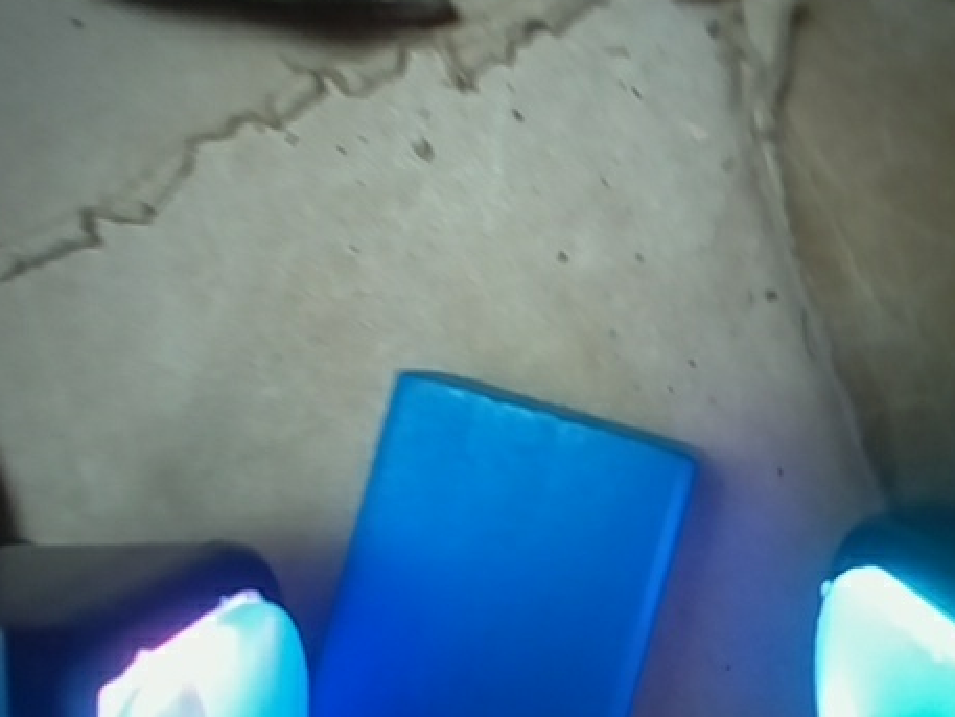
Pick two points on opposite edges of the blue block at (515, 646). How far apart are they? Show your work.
Actual span ≈ 3.1 cm
Opposite edges: (336, 596), (636, 681)
Span in pixels = √((636 − 336)² + (681 − 596)²) = 312 px
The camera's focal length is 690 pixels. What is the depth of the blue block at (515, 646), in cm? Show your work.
Depth = focal length × actual span ÷ span in pixels = 690 × 3.1 ÷ 312 = 6.9 cm
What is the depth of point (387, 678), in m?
0.068
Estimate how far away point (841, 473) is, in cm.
7.0
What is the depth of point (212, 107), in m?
0.085
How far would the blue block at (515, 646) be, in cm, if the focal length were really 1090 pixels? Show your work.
Depth = focal length × actual span ÷ span in pixels = 1090 × 3.1 ÷ 312 = 10.8 cm
